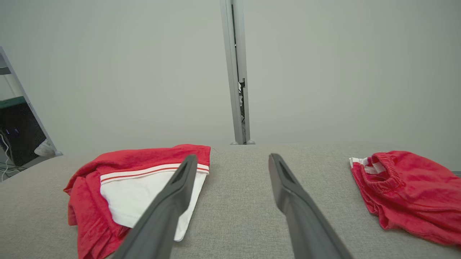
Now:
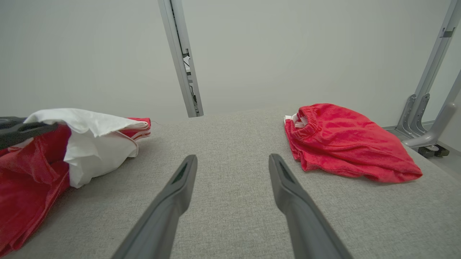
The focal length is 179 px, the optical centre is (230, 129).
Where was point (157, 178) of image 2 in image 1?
[222, 211]
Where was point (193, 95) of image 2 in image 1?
[242, 120]
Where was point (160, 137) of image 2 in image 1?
[219, 165]
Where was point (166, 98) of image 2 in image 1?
[217, 120]
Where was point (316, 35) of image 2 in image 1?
[378, 67]
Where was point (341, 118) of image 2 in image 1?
[421, 170]
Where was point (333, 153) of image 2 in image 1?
[419, 213]
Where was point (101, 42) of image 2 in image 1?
[168, 69]
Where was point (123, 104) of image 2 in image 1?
[178, 123]
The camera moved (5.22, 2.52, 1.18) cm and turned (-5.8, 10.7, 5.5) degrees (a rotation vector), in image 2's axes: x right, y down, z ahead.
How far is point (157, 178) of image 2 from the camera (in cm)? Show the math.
Match in image 1: (222, 211)
Lens distortion: small
Without the rotation = (222, 211) rotated by (5.8, -10.7, -5.5) degrees = (196, 193)
Parallax in x = 196 - 157 = 39 px
Pixels from centre = 196 - 230 = -34 px
Depth = (focal length * move right - pixels from centre * move ahead) / parallax = (179 * 5.22 - (-34) * 1.18) / 39 = (934.38 - (-40.12)) / 39 = 974.5 / 39 = 25.0 cm
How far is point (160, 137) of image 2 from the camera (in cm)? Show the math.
Match in image 1: (219, 165)
Lens distortion: small
Without the rotation = (219, 165) rotated by (5.8, -10.7, -5.5) degrees = (188, 150)
Parallax in x = 188 - 160 = 28 px
Pixels from centre = 188 - 230 = -42 px
Depth = (focal length * move right - pixels from centre * move ahead) / parallax = (179 * 5.22 - (-42) * 1.18) / 28 = (934.38 - (-49.56)) / 28 = 983.94 / 28 = 35.1 cm
